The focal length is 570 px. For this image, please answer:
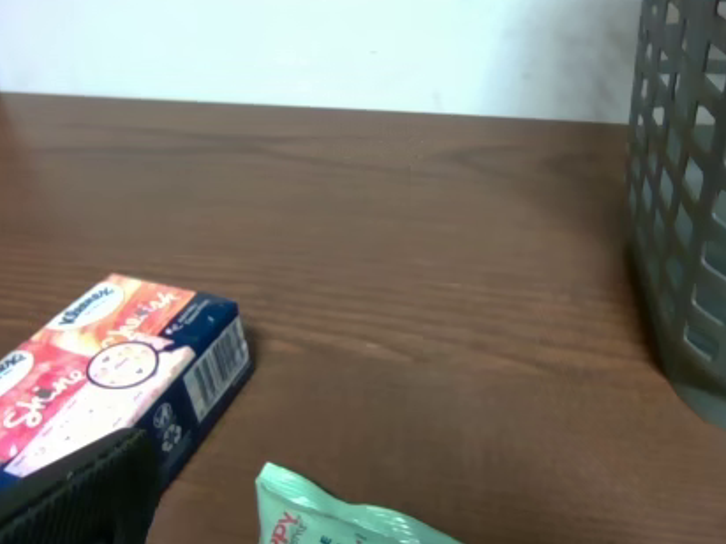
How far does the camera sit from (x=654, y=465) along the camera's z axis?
25.2cm

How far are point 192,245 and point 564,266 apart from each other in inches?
10.21

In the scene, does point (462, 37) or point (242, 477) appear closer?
point (242, 477)

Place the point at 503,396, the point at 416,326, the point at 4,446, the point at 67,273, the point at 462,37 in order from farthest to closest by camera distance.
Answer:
the point at 462,37, the point at 67,273, the point at 416,326, the point at 503,396, the point at 4,446

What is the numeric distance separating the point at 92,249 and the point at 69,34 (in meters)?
0.34

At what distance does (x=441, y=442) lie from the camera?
0.27 m

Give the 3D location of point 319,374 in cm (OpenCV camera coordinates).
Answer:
(-2.2, 5.5, 31.4)

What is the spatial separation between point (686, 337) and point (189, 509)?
9.24 inches

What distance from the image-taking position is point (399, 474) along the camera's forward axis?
261 millimetres

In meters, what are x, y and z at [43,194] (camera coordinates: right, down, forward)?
(-0.256, -0.063, 0.489)

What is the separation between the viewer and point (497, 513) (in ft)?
0.79

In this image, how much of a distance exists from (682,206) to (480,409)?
0.456 feet

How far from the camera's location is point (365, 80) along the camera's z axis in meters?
0.59

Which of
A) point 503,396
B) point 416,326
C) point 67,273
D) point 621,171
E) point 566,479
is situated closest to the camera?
point 566,479

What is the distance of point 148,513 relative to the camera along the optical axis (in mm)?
101

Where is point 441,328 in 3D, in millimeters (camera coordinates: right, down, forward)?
(47, 33, 335)

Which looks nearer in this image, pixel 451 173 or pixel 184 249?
pixel 184 249

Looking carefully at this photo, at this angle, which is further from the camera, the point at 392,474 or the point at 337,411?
the point at 337,411

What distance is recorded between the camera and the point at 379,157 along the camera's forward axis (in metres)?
0.52

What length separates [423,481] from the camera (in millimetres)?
257

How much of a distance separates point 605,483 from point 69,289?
33.6cm

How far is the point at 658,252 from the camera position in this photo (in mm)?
286

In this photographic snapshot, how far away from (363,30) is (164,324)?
0.40 m
